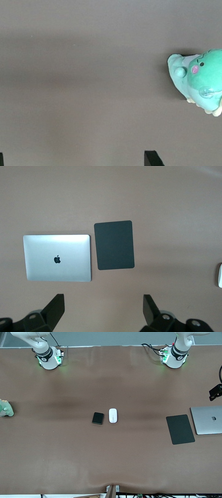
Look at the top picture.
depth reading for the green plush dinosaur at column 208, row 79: 44.5 cm
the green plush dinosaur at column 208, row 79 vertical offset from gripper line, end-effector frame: 0.7 cm up
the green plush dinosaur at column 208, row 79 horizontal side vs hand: Right
